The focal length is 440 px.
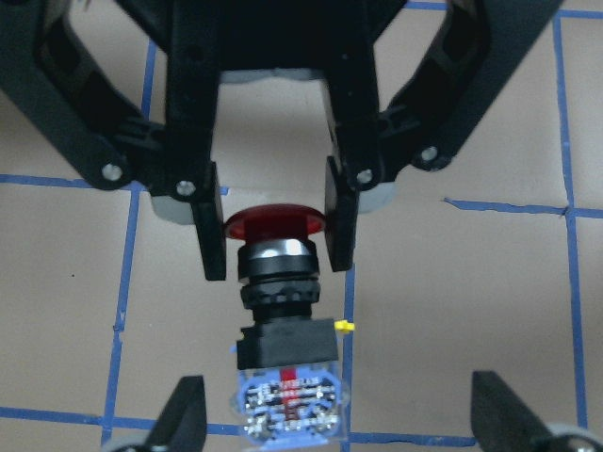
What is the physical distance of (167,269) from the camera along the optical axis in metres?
0.47

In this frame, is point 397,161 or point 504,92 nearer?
point 397,161

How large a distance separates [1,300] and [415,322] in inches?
17.24

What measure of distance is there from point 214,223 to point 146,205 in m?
0.37

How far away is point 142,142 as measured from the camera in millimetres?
124

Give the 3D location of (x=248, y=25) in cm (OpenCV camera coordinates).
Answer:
(-1.3, -4.6, 10.1)

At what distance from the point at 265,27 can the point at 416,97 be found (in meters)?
0.06

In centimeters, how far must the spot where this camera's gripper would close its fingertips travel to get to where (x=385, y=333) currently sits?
31.0

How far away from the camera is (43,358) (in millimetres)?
451

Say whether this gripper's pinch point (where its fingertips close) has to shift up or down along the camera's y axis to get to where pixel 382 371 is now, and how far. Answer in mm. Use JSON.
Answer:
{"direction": "down", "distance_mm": 92}

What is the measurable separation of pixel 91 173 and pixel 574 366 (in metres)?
0.50

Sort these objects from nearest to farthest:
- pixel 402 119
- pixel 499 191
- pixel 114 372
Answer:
pixel 402 119, pixel 114 372, pixel 499 191

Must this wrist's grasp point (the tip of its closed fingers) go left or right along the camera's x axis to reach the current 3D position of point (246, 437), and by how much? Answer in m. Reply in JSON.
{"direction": "left", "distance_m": 0.031}

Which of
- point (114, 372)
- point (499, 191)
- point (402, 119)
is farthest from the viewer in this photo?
point (499, 191)

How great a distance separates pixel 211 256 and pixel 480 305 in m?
0.39

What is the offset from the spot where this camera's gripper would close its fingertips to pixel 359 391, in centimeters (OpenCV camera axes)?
(4.5, 11.1, 28.6)

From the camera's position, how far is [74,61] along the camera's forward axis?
4.46 inches

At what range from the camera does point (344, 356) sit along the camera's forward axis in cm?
45.2

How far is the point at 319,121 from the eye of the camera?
0.50m

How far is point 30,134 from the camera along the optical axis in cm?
49.5

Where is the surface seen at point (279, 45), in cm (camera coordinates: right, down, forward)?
(-0.6, -4.3, 10.5)

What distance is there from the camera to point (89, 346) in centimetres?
45.4

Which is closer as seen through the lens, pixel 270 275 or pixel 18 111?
pixel 270 275

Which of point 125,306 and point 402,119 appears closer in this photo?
point 402,119

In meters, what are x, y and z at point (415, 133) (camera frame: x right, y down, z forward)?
(0.033, -0.027, 0.129)

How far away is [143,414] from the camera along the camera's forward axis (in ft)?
1.45

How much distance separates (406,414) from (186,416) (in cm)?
37.4
